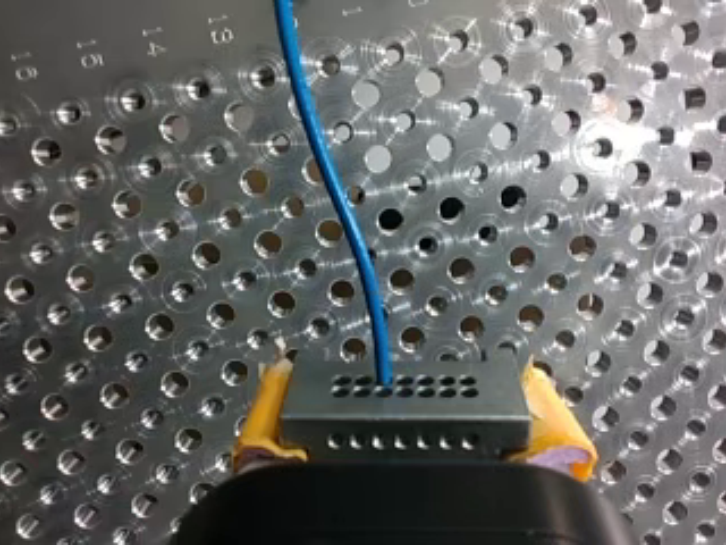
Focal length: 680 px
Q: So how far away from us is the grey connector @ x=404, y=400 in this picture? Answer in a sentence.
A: From where the picture was taken, the grey connector @ x=404, y=400 is about 4.5 inches away.
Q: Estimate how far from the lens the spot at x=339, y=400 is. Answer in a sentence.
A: Relative to the camera, the spot at x=339, y=400 sits at a depth of 4.5 inches.
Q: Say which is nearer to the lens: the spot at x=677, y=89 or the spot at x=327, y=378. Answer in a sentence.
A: From the camera's viewpoint, the closer of the spot at x=677, y=89 and the spot at x=327, y=378 is the spot at x=327, y=378.
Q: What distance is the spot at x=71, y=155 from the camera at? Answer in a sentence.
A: From the lens, the spot at x=71, y=155 is about 8.5 inches away.
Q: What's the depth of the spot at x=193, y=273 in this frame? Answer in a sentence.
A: From the lens, the spot at x=193, y=273 is about 8.8 inches away.
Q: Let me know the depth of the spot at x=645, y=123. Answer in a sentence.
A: From where the picture was taken, the spot at x=645, y=123 is about 8.4 inches away.
